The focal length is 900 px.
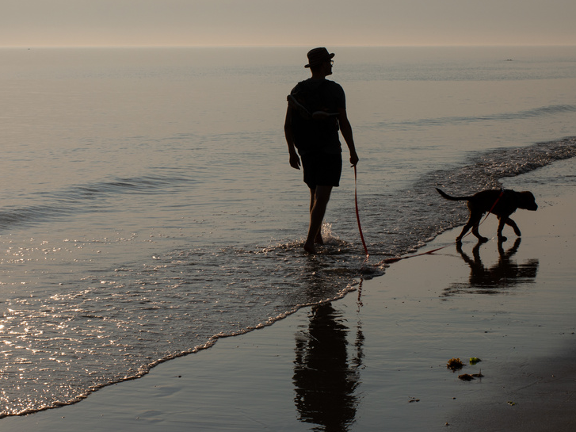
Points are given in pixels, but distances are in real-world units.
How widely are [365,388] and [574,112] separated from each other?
38.5 m

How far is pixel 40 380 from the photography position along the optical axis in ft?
21.0

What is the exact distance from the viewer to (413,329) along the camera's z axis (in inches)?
304

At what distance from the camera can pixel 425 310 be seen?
840 centimetres

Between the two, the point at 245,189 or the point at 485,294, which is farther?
the point at 245,189

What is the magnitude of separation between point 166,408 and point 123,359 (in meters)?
1.27

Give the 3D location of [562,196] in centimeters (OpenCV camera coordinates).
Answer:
(473, -35, 1621)

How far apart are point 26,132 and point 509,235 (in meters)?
26.3

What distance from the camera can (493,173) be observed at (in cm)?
2072

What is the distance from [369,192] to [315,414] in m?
12.9

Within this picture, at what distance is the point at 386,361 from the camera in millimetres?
6776

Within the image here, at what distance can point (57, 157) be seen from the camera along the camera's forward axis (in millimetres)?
26023

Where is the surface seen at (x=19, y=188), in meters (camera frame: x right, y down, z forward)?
(-6.06, -0.62, 19.85)

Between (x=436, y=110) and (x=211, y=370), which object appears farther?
(x=436, y=110)

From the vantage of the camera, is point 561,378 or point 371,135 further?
point 371,135

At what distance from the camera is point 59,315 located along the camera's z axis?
8.39 meters

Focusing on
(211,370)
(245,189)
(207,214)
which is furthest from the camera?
(245,189)

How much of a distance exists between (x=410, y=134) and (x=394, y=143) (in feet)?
12.2

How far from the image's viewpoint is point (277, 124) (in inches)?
1546

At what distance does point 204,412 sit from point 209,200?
453 inches

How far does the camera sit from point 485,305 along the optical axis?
853cm

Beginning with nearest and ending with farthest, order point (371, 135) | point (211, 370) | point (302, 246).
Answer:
1. point (211, 370)
2. point (302, 246)
3. point (371, 135)

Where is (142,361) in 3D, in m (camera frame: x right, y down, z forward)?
(-1.13, 1.13, 6.92)
